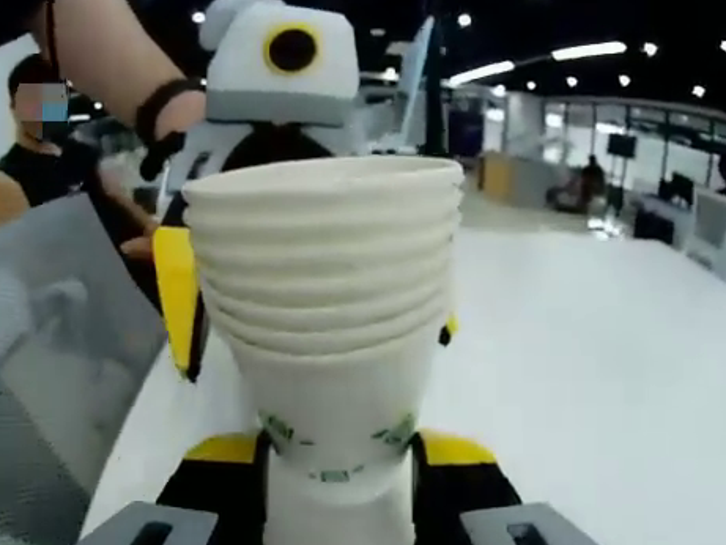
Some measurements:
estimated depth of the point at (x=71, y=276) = 0.204 m
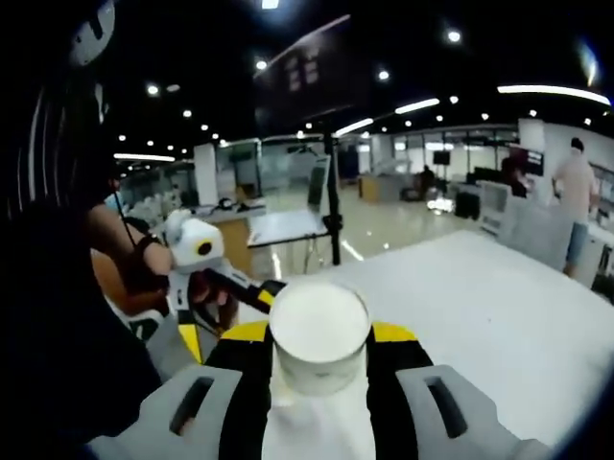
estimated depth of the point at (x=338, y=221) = 0.831 m
